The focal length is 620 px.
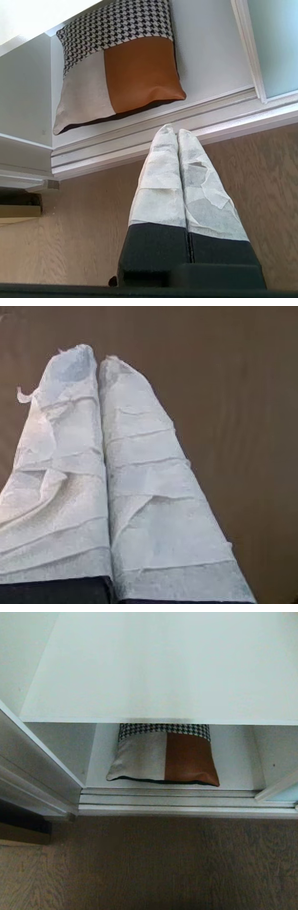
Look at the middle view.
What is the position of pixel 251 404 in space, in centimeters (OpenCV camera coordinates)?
(11.4, -5.9, 74.1)

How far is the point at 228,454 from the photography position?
0.733 meters

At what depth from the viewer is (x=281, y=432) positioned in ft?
2.442

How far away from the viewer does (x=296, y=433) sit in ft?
2.450

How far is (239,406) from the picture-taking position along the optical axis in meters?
0.739

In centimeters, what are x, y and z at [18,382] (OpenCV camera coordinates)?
(-15.0, -8.3, 70.1)

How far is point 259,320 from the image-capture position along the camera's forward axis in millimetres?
750

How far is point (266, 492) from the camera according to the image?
737 mm

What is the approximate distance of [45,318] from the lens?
0.709 metres

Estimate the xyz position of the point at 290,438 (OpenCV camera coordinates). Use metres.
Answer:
(0.156, -0.021, 0.745)

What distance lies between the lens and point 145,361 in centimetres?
72.8

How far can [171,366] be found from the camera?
729mm
